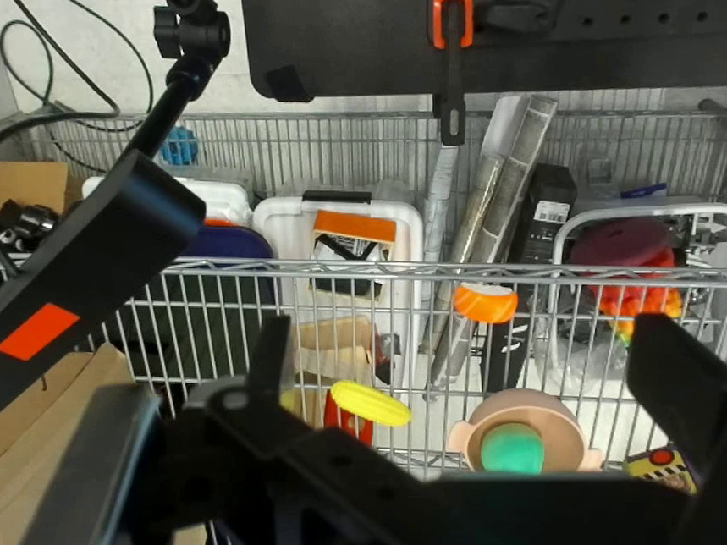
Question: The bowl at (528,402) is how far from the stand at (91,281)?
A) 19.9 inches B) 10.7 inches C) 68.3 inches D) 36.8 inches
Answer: A)

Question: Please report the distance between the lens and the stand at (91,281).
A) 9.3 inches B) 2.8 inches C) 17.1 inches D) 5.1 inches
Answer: A)

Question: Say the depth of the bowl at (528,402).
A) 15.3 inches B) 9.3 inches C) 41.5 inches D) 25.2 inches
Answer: D)

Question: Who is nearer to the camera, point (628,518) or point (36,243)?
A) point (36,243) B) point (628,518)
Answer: B)

